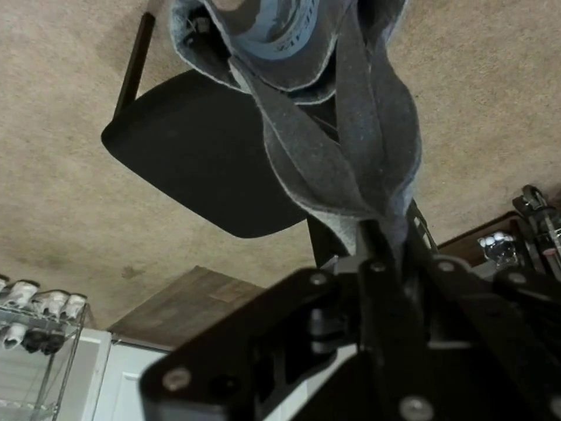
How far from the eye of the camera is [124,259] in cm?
219.8

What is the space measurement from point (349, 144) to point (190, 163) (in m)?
0.737

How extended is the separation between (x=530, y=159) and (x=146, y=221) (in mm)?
1588

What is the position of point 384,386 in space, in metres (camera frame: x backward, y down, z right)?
(-0.073, 0.030, 0.018)

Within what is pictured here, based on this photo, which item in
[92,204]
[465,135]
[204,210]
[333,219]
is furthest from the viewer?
[92,204]

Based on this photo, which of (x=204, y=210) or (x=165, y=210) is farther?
(x=165, y=210)

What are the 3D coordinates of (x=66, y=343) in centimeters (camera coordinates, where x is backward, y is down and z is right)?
(-271.8, 81.1, -129.4)

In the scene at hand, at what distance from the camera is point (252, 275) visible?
92.29 inches

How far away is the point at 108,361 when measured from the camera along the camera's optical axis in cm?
299.8

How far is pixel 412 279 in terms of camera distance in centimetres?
13.9

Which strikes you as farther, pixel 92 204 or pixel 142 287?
pixel 142 287

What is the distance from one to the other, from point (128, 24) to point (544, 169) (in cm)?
152.7

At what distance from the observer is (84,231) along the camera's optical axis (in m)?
1.987

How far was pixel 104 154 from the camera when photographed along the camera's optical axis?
61.91 inches

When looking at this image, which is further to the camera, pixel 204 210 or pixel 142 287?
pixel 142 287

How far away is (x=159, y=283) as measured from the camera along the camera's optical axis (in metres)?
2.425

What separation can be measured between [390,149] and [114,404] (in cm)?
319.6

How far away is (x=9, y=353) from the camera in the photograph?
2.601 metres

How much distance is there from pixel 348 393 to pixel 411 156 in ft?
0.382

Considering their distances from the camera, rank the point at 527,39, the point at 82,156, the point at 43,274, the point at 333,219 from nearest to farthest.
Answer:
1. the point at 333,219
2. the point at 527,39
3. the point at 82,156
4. the point at 43,274

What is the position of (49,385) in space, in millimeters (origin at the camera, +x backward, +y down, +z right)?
(-2681, 1050, -1375)

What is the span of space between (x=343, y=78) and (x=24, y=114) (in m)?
1.515

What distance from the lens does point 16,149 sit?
5.112 ft
